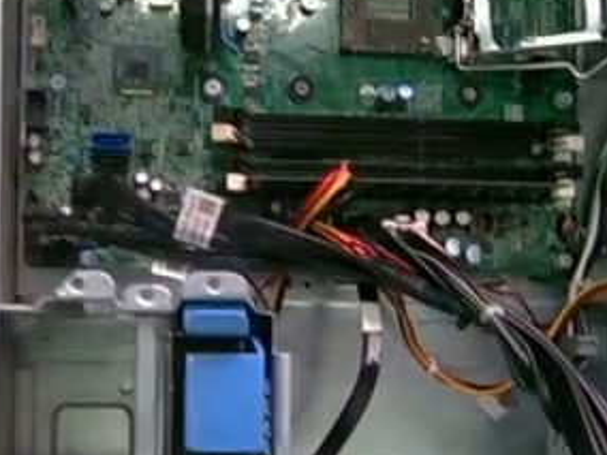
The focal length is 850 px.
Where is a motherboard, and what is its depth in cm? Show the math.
Location: (259, 11)
Edge pixels: (28, 29), (534, 37)
Size in pixels = √((534 − 28)² + (37 − 29)²) = 506 px
Physical size ≈ 22.1 cm
Distance from the camera = focal length × physical size / size in pixels = 850 × 22.1 / 506 = 37.1 cm
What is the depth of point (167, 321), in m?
0.231
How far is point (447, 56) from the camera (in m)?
0.373
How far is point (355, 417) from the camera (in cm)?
32.8
